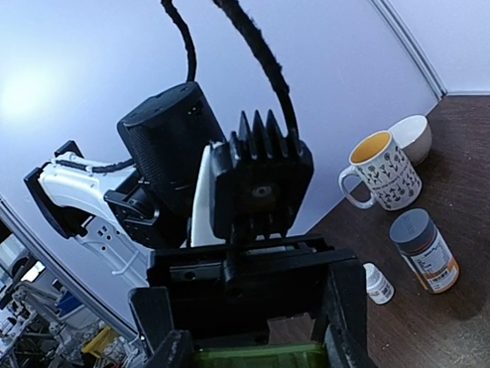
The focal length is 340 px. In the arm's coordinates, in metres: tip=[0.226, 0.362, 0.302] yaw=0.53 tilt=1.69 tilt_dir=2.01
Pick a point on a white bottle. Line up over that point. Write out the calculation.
White bottle: at (380, 290)
Spot straight below the gripper: below the image
Offset right in the image ≈ 0.006 m
Offset up in the image ≈ 0.277 m
Image right, in the arm's axes = (cos(yaw), sin(yaw)) = (cos(0.53), sin(0.53)) = (0.863, 0.506)
Image up, in the arm's axes = (-sin(yaw), cos(yaw)) = (-0.506, 0.863)
Move = offset right × image right + offset up × image up = 0.006 × (0.863, 0.506) + 0.277 × (-0.506, 0.863) = (-0.135, 0.242) m
Target = tip + move = (0.226, 0.362) + (-0.135, 0.242) = (0.091, 0.604) m
Length of the move = √((-0.135)² + 0.242²) = 0.277 m
Lined up before the move (within 0.02 m)? 0.277 ≥ 0.02, so no
